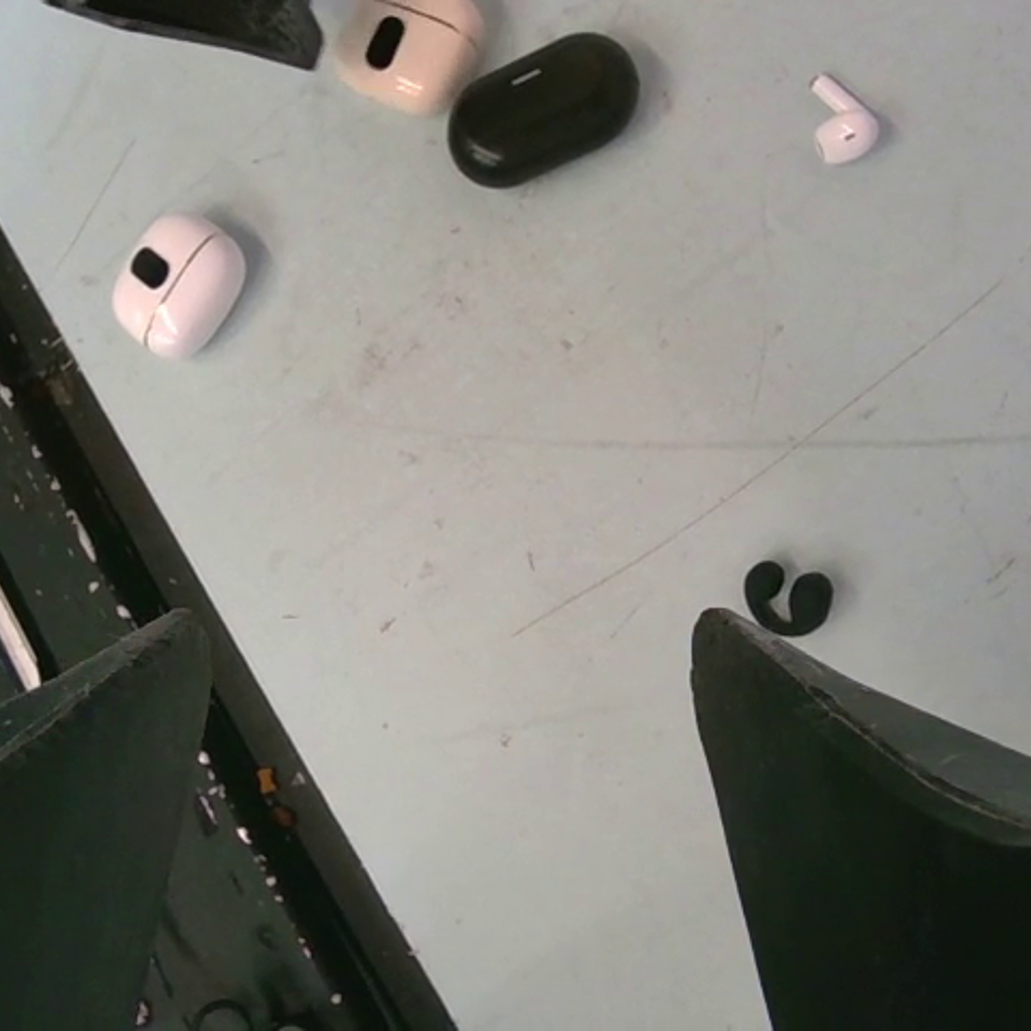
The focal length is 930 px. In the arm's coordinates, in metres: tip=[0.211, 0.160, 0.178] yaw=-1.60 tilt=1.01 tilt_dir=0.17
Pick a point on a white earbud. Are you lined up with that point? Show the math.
White earbud: pixel (849, 129)
Spot straight below the gripper: (609, 612)
Gap right in the image ~ 0.082 m
Gap up in the image ~ 0.150 m
Image right, in the arm's axes = (cos(yaw), sin(yaw)) = (cos(-1.60), sin(-1.60)) = (-0.029, -1.000)
Image up, in the arm's axes = (-sin(yaw), cos(yaw)) = (1.000, -0.029)
Move = gap right * image right + gap up * image up = 0.082 * (-0.029, -1.000) + 0.150 * (1.000, -0.029) = (0.148, -0.086) m
New position = tip + move = (0.211, 0.160) + (0.148, -0.086) = (0.359, 0.074) m
Length of the move = sqrt(0.148**2 + (-0.086)**2) = 0.171 m
Lined up (within 0.02 m)? 0.171 >= 0.02, so no
